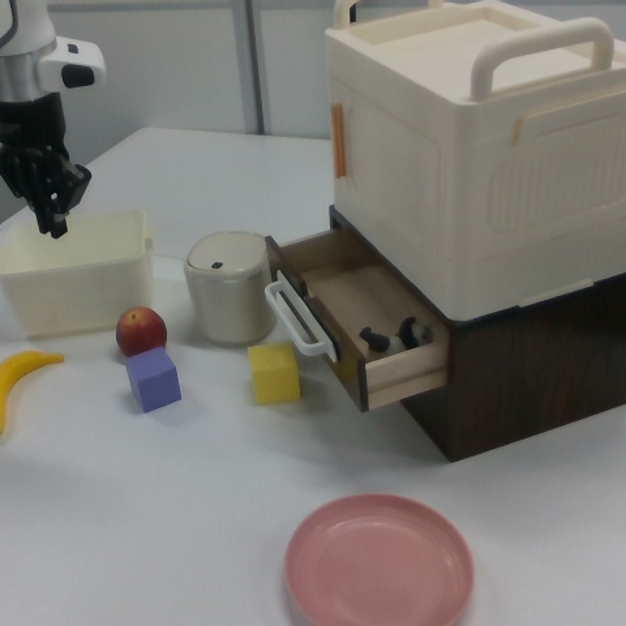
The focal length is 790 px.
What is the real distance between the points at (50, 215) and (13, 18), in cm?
24.4
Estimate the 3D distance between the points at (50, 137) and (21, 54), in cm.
9.6
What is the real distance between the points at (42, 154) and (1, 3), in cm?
18.3
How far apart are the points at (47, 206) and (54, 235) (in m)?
0.040
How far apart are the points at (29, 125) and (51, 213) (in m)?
0.117
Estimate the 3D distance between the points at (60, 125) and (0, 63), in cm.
9.7
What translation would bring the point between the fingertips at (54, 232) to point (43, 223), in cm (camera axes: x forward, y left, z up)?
-0.8, 1.0, 1.0
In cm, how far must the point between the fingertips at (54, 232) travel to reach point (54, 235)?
1.7
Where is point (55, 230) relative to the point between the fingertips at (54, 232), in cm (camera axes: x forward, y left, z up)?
-2.1, -0.6, 0.1
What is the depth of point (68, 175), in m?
0.850
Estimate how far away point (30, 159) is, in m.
0.859
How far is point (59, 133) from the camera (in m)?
0.834
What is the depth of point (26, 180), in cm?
87.9
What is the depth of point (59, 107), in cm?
82.4
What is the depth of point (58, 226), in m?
0.910
